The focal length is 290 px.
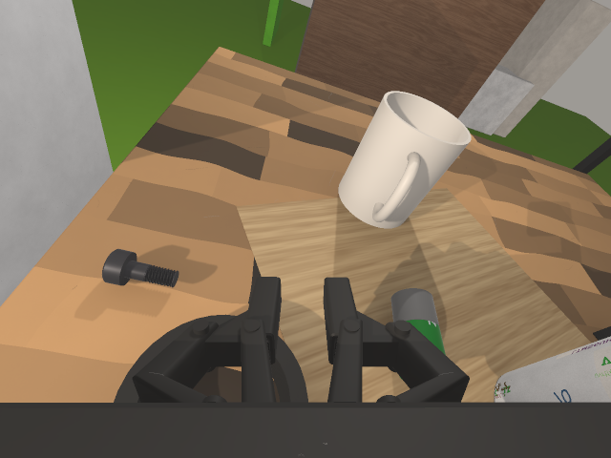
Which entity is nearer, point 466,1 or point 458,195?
point 458,195

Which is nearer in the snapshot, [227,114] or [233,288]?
[233,288]

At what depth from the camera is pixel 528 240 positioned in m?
0.387

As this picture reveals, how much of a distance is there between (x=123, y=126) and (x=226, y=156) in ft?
3.803

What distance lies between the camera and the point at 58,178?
0.543 meters

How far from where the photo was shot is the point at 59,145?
52.5cm

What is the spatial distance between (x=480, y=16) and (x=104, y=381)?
1.322 metres

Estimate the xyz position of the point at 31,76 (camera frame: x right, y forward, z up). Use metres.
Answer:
(-0.414, 0.432, 0.230)

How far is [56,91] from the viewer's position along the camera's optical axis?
1.599 ft

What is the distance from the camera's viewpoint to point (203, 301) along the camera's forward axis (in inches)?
7.98

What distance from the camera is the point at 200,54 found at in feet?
6.061

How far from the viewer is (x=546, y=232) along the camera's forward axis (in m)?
0.417

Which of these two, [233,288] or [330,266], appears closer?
[233,288]

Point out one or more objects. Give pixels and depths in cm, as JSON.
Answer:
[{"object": "bolt", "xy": [129, 268], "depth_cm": 18.5}, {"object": "mug", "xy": [392, 156], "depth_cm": 25.5}]

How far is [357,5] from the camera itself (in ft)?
3.116

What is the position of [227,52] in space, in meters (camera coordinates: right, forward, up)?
(-0.134, 0.493, 0.303)

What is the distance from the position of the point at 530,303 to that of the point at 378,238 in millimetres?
177

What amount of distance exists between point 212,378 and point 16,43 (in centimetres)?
53.8
